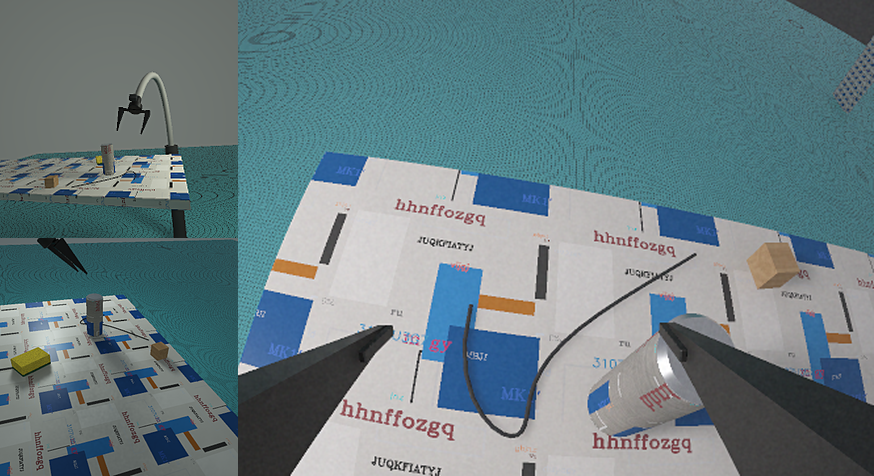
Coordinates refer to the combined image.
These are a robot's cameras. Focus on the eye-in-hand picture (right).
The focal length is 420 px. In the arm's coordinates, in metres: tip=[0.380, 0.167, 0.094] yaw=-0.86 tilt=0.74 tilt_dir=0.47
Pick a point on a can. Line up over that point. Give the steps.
Can: at (649, 384)
Going straight down, the gripper lands at: (488, 411)
Offset right in the image ≈ 0.078 m
Offset up in the image ≈ -0.004 m
Image right, in the arm's axes = (cos(yaw), sin(yaw)) = (cos(-0.86), sin(-0.86)) = (0.652, -0.758)
Image up, in the arm's axes = (-sin(yaw), cos(yaw)) = (0.758, 0.652)
Move = offset right · image right + offset up · image up = 0.078 · (0.652, -0.758) + (-0.004) · (0.758, 0.652) = (0.048, -0.062) m
Target = tip + move = (0.380, 0.167) + (0.048, -0.062) = (0.428, 0.105) m
Length of the move = √(0.048² + (-0.062)²) = 0.078 m
Lined up to begin with (within 0.02 m)? 0.078 ≥ 0.02, so no
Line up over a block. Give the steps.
Block: at (773, 265)
Going straight down, the gripper lands at: (488, 411)
Offset right in the image ≈ 0.277 m
Offset up in the image ≈ 0.135 m
Image right, in the arm's axes = (cos(yaw), sin(yaw)) = (cos(-0.86), sin(-0.86)) = (0.652, -0.758)
Image up, in the arm's axes = (-sin(yaw), cos(yaw)) = (0.758, 0.652)
Move = offset right · image right + offset up · image up = 0.277 · (0.652, -0.758) + 0.135 · (0.758, 0.652) = (0.283, -0.122) m
Target = tip + move = (0.380, 0.167) + (0.283, -0.122) = (0.663, 0.045) m
Length of the move = √(0.283² + (-0.122)²) = 0.308 m
Lined up to begin with (within 0.02 m)? 0.308 ≥ 0.02, so no
